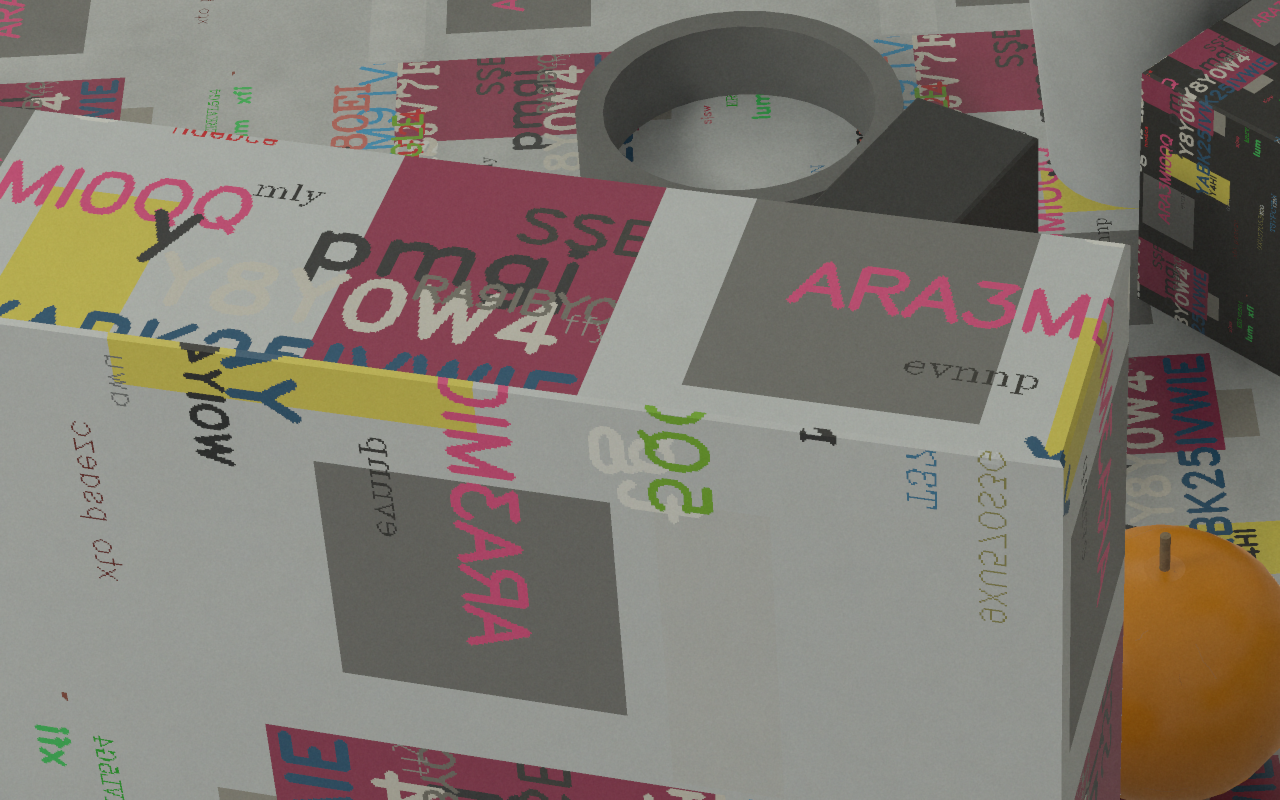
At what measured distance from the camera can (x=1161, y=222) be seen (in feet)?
3.840

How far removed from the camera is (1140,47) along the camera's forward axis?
1.182 m

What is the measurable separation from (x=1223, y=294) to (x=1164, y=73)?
0.209 ft

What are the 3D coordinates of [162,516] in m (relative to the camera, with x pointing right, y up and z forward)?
(-0.082, -0.020, 0.764)

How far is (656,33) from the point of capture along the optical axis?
1260mm

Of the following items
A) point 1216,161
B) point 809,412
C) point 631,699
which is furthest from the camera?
point 1216,161

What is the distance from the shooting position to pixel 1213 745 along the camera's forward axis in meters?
1.016

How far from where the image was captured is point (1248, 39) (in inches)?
45.39

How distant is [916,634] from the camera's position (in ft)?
2.408

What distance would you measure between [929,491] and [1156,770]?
32.4 cm

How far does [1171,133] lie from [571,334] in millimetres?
446

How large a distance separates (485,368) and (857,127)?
544 millimetres

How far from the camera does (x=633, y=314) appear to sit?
2.414 ft

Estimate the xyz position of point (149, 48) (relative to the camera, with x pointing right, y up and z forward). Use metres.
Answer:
(-0.145, 0.104, 1.310)

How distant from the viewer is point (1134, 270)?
1.205 m

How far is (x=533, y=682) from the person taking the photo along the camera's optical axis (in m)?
0.766

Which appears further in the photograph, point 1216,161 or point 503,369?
point 1216,161

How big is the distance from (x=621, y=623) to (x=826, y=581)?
0.040 m

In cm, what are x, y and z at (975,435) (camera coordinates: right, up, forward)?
(5.4, -0.6, 70.8)

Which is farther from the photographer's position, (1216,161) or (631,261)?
(1216,161)

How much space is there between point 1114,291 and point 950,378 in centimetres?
3.5

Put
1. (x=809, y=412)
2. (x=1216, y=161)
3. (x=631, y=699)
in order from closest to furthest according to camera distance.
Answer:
(x=809, y=412), (x=631, y=699), (x=1216, y=161)
